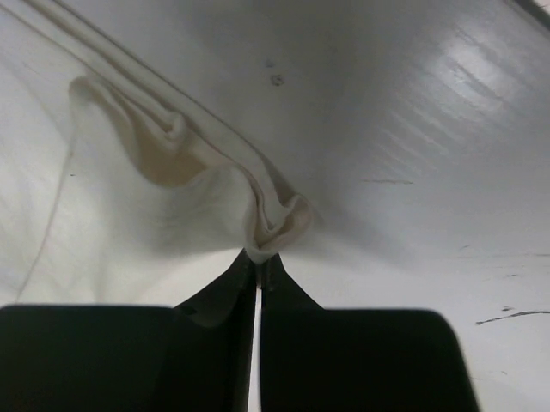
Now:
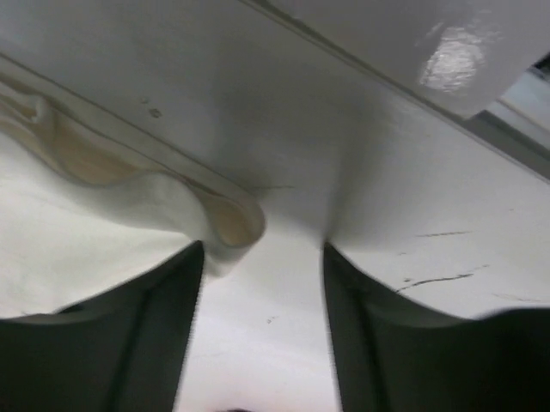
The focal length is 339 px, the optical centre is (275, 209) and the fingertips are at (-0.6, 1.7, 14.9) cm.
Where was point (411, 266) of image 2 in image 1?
[517, 292]
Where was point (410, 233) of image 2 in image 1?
[527, 250]
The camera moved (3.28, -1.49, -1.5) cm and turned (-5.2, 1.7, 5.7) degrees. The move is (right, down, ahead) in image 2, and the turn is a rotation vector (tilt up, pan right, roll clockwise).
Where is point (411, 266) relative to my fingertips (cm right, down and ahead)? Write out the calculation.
Match in image 1: (517, 292)
Lens distortion: small
Corrected for the turn = (517, 292) rotated by (5.2, -1.7, -5.7) degrees = (504, 236)
Shift in x = 504 - 411 = 93 px
Pixels from centre = 504 - 275 = 229 px
Depth = (focal length * move right - pixels from centre * move ahead) / shift = (339 * 3.28 - 229 * (-1.5)) / 93 = (1111.92 - (-343.5)) / 93 = 1455.42 / 93 = 15.6 cm
Right of the camera = (x - centre x) * depth / focal length = (411 - 275) * 15.6 / 339 = 6.3 cm
Down from the camera = (y - centre y) * depth / focal length = (266 - 209) * 15.6 / 339 = 2.6 cm
From the fingertips = (right, down, depth) - fingertips = (6.3, 2.6, 15.6) - (-0.6, 1.7, 14.9) = (6.9, 0.9, 0.7) cm
Between the fingers? no
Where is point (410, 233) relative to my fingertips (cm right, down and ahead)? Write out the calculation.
Match in image 1: (527, 250)
Lens distortion: small
Corrected for the turn = (527, 250) rotated by (5.2, -1.7, -5.7) degrees = (512, 194)
Shift in x = 512 - 410 = 102 px
Pixels from centre = 512 - 275 = 237 px
Depth = (focal length * move right - pixels from centre * move ahead) / shift = (339 * 3.28 - 237 * (-1.5)) / 102 = (1111.92 - (-355.5)) / 102 = 1467.42 / 102 = 14.4 cm
Right of the camera = (x - centre x) * depth / focal length = (410 - 275) * 14.4 / 339 = 5.7 cm
Down from the camera = (y - centre y) * depth / focal length = (233 - 209) * 14.4 / 339 = 1.0 cm
From the fingertips = (right, down, depth) - fingertips = (5.7, 1.0, 14.4) - (-0.6, 1.7, 14.9) = (6.3, -0.7, -0.5) cm
Between the fingers? no
